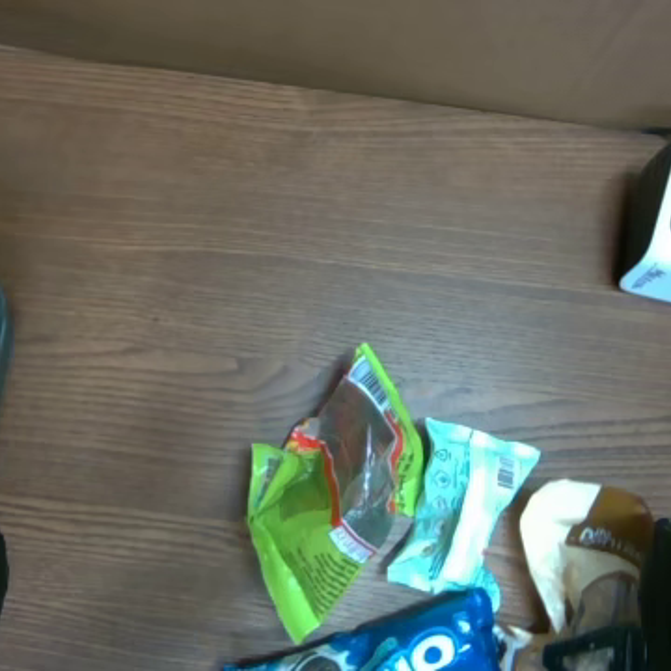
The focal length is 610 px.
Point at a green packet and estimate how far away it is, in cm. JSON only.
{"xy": [336, 483], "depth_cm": 40.7}
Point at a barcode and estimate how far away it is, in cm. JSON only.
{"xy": [364, 379], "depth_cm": 43.0}
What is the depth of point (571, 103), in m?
0.534
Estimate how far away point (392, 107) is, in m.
0.549
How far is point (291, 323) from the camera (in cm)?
49.4
